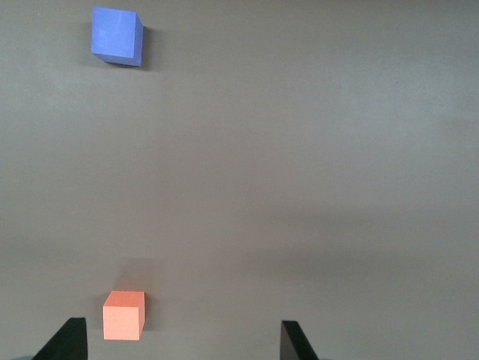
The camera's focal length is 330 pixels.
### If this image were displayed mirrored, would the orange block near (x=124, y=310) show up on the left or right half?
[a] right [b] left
a

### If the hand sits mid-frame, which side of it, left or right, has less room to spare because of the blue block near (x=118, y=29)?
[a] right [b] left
b

